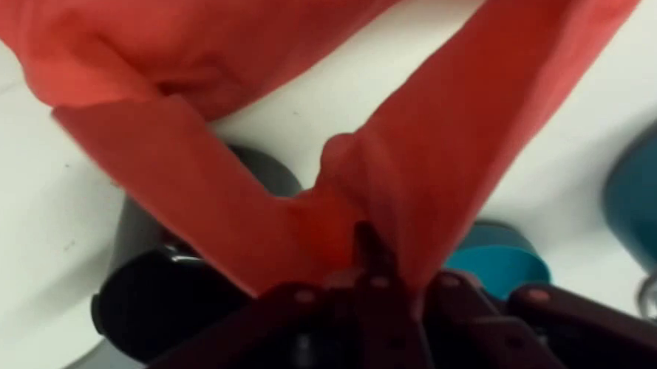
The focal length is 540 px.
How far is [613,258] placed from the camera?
0.433 metres

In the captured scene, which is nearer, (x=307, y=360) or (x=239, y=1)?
(x=307, y=360)

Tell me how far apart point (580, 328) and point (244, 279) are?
0.090 metres

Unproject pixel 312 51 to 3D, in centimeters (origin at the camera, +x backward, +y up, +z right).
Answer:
(-27.1, 6.6, -0.8)

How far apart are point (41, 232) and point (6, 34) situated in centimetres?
13.0

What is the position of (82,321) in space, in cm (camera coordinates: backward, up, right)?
(-37.0, -9.7, -17.5)

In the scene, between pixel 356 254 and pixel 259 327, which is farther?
pixel 356 254

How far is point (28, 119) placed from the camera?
0.269m

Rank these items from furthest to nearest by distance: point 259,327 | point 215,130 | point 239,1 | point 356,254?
point 215,130 > point 239,1 > point 356,254 > point 259,327

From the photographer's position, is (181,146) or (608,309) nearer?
(608,309)

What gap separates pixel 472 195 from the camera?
0.142 metres

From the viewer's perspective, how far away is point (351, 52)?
283 mm

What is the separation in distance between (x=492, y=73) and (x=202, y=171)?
0.331 feet

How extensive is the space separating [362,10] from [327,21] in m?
0.017

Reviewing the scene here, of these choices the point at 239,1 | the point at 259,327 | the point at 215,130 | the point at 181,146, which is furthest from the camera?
the point at 215,130

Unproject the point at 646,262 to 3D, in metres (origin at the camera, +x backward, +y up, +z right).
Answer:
(-0.338, -0.046, 0.186)

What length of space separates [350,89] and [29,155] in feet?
0.586

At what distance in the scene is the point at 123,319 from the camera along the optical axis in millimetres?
228

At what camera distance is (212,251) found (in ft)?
0.549

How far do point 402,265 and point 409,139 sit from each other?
0.040 metres

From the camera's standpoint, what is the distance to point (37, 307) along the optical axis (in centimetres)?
35.3

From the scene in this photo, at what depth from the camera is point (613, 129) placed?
352mm

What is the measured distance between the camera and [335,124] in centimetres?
30.9
